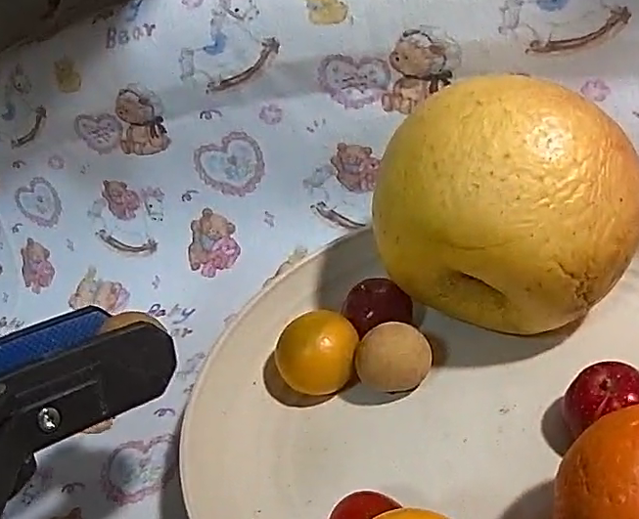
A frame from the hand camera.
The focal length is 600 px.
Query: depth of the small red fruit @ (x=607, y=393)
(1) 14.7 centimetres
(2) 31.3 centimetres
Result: 1
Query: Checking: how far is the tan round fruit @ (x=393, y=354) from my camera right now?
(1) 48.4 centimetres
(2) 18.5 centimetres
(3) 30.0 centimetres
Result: 2
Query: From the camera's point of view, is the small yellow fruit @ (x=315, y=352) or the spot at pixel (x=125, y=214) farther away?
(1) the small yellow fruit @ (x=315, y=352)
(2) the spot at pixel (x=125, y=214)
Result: 2
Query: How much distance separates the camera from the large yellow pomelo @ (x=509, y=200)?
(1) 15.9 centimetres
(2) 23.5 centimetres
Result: 1
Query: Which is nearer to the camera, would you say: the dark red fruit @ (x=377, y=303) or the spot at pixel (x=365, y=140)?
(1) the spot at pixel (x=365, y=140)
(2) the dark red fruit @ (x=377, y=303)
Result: 2
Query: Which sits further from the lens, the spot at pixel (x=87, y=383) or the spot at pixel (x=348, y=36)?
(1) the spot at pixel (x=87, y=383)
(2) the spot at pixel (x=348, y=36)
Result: 2
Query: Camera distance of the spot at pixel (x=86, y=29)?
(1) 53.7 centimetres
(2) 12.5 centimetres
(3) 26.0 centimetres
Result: 3
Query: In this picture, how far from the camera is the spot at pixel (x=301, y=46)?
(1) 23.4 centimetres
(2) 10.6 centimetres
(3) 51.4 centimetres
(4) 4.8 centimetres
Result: 1
